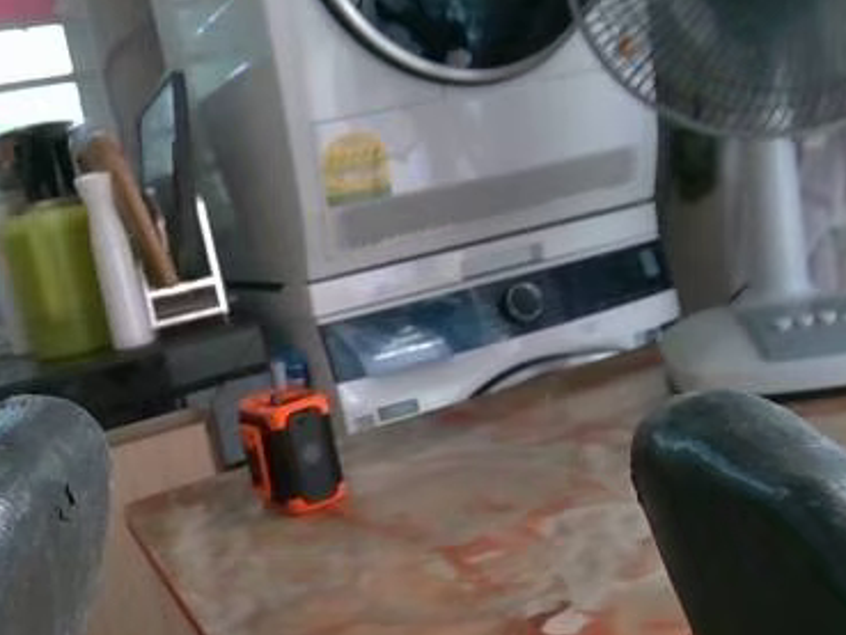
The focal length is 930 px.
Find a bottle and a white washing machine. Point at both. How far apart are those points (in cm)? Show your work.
Bottle: at (120, 283), depth ~ 114.0 cm
White washing machine: at (402, 99), depth ~ 108.2 cm
Difference in the image plane ~ 39.7 cm
Depth difference = 114.0 - 108.2 = 5.8 cm
Total distance = sqrt(difference in the image plane**2 + depth difference**2) = sqrt(39.7**2 + 5.8**2) = 40.1 cm
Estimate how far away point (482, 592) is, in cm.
55.4
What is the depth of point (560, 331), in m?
1.223
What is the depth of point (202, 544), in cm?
73.4
